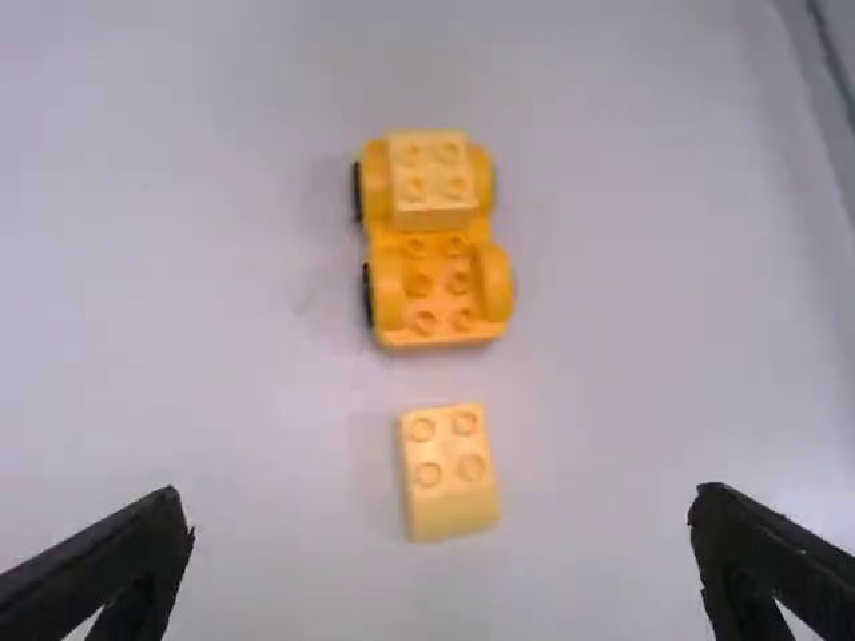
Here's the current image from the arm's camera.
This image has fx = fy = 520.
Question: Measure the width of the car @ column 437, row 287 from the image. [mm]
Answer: about 53 millimeters

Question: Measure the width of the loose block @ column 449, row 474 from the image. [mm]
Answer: about 34 millimeters

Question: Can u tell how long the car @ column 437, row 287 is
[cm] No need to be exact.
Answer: about 9 centimeters

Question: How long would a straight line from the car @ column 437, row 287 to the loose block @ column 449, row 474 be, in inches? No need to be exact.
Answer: about 3 inches

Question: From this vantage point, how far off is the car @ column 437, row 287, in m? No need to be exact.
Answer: about 0.21 meters

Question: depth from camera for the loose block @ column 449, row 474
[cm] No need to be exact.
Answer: about 19 centimeters

